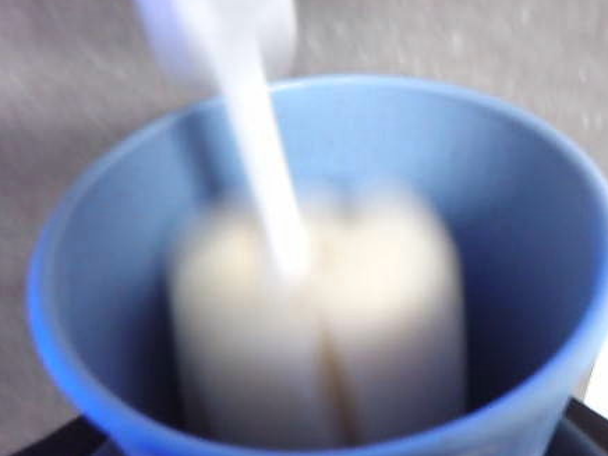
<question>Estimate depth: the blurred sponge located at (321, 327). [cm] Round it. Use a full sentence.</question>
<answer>The blurred sponge located at (321, 327) appears at a camera distance of 11cm.</answer>
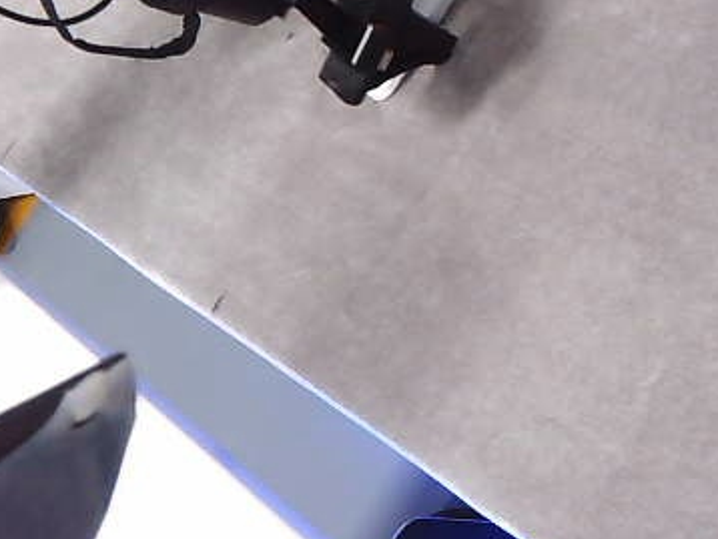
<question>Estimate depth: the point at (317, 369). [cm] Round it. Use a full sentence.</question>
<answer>The point at (317, 369) appears at a camera distance of 43cm.</answer>
